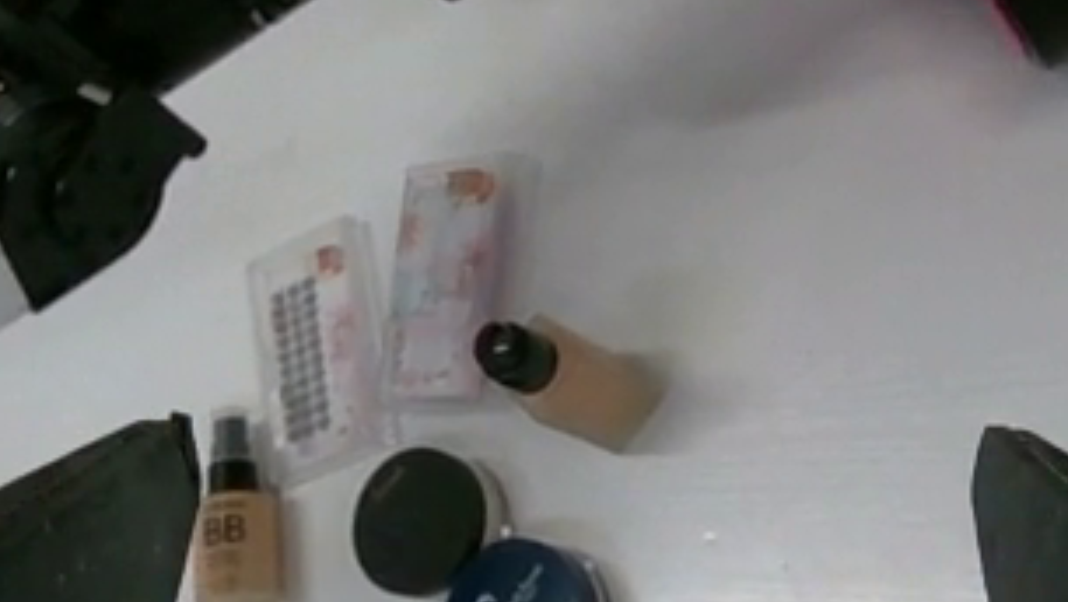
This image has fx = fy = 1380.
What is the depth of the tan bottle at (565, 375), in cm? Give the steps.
Real size ≈ 3.5 cm
Opposite edges: (543, 423), (584, 337)
Apparent size = √((584 − 543)² + (423 − 337)²) = 95 px
Distance = focal length × real size / apparent size = 1380 × 3.5 / 95 = 50.8 cm
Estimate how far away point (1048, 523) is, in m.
0.124
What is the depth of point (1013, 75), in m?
0.529
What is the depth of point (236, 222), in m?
0.706
